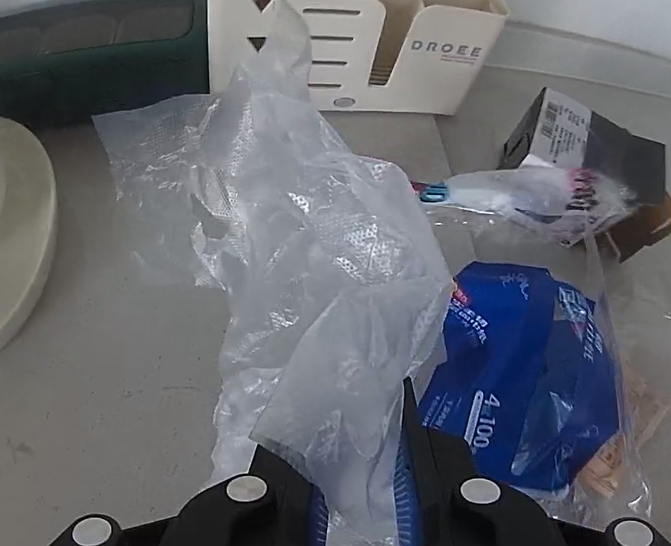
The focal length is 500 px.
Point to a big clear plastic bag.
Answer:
[305,243]

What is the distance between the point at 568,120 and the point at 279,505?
0.336m

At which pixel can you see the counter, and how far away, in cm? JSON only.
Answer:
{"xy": [28, 430], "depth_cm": 25.4}

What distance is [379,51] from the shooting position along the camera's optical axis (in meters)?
0.338

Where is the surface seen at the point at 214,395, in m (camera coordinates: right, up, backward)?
(-0.072, -0.072, -0.285)

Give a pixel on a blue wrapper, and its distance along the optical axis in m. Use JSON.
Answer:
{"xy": [525, 382], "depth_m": 0.230}

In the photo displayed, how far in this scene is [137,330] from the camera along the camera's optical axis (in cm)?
29.2

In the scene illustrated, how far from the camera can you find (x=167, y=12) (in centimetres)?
31.3

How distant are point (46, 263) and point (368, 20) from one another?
26.3 centimetres

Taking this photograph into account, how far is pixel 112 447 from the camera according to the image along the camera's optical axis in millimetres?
261

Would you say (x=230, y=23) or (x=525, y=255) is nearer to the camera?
(x=230, y=23)

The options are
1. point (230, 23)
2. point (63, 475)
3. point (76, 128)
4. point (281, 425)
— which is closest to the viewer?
point (281, 425)

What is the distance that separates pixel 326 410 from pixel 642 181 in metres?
0.316

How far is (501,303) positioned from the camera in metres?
0.251

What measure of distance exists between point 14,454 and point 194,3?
1.079 ft

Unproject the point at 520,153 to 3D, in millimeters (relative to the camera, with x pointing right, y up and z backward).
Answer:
(129, 84, -326)

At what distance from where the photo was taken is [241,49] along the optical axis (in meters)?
0.311

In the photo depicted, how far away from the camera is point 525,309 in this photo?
0.243m

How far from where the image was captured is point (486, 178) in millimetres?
312

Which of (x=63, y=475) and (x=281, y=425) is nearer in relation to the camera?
(x=281, y=425)
